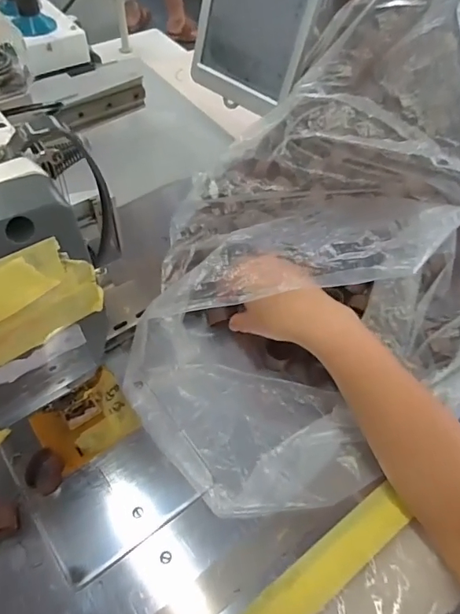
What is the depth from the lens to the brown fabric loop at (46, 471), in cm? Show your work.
Edges: (44, 447), (44, 495)
Actual size across the line of sight ~ 3.8 cm
Size in pixels = 495 - 447 = 48 px
Focal length ~ 460 px
Depth = focal length * actual size / size in pixels = 460 * 3.8 / 48 = 36.4 cm
